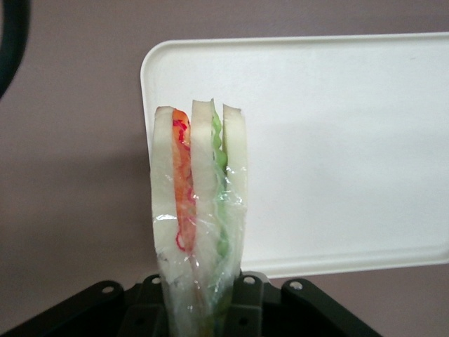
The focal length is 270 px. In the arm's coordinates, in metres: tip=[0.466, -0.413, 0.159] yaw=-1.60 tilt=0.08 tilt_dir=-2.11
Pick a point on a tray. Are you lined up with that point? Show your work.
Tray: at (337, 155)
Where the gripper would land: (206, 192)
Gap right in the picture ≈ 0.149 m
Gap up in the picture ≈ 0.039 m
Picture right, in the arm's axes = (cos(yaw), sin(yaw)) = (cos(-1.60), sin(-1.60)) = (-0.029, -1.000)
Picture up, in the arm's axes = (-sin(yaw), cos(yaw)) = (1.000, -0.029)
Move = gap right × picture right + gap up × picture up = 0.149 × (-0.029, -1.000) + 0.039 × (1.000, -0.029) = (0.035, -0.150) m
New position = tip + move = (0.466, -0.413) + (0.035, -0.150) = (0.501, -0.563) m
Distance to move = √(0.035² + (-0.150)²) = 0.154 m
Lined up (within 0.02 m)? 0.154 ≥ 0.02, so no
